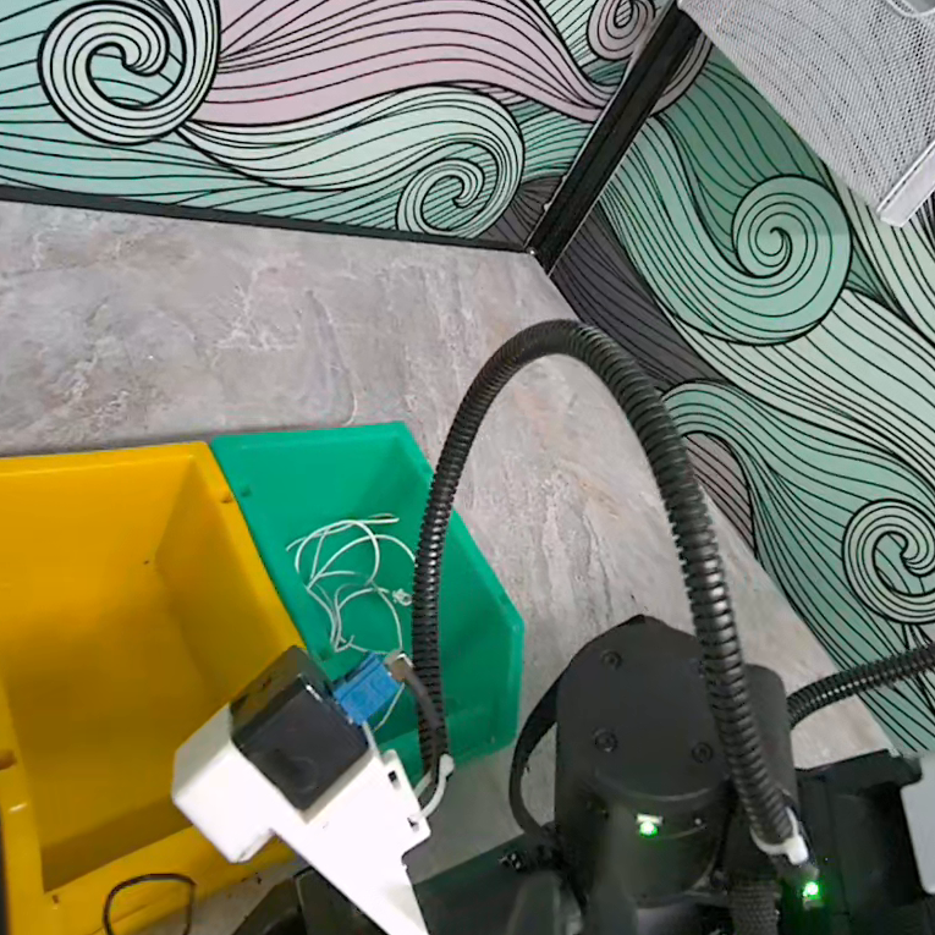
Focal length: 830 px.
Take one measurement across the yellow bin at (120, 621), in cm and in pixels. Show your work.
Physical size ~ 17.0 cm
Opposite edges: (83, 454), (169, 872)
Size in pixels = sqrt((169 - 83)**2 + (872 - 454)**2) = 427 px
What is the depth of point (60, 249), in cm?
55.0
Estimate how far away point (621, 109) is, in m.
0.890
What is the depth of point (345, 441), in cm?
46.6
